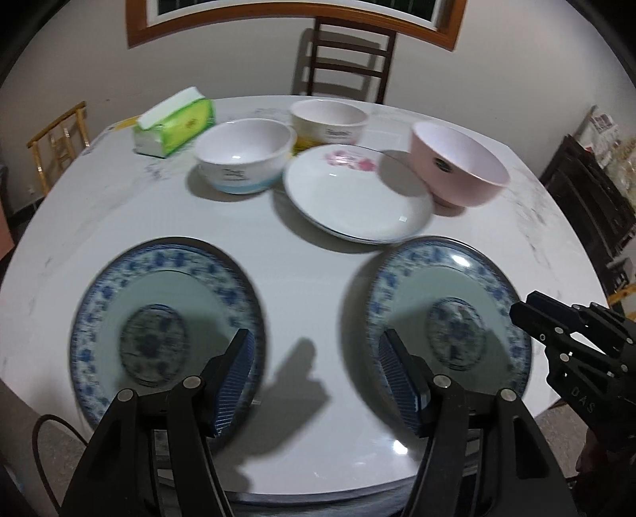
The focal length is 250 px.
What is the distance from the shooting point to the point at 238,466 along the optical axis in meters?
0.127

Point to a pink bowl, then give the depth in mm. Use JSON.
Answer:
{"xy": [457, 167], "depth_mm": 215}

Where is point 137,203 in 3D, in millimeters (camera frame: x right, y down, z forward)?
(-240, -90, 255)

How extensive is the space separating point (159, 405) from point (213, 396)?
2.2 centimetres

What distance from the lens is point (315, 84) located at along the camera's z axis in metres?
0.896

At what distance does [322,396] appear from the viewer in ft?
0.538

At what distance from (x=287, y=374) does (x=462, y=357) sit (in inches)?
6.05

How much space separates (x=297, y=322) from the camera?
194 mm

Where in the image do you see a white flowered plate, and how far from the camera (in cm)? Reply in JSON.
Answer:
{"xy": [358, 199], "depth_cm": 28.3}

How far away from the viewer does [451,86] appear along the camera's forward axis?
86.8 cm

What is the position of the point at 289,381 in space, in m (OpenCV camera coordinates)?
(-0.020, 0.083, 0.168)

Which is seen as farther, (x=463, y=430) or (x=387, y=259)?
(x=387, y=259)

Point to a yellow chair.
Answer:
(60, 139)

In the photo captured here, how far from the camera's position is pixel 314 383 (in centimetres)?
16.9

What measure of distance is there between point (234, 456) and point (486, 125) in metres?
1.776

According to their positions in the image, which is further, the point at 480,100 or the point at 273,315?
the point at 480,100

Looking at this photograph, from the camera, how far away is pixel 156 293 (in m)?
0.185

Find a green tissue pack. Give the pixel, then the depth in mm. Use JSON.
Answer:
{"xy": [175, 119], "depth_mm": 292}

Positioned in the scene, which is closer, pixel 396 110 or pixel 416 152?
pixel 416 152

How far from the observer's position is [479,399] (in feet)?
0.200

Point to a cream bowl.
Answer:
[328, 123]

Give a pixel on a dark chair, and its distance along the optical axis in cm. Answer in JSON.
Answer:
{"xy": [346, 60], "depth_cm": 80.1}

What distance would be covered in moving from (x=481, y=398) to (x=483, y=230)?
306 millimetres
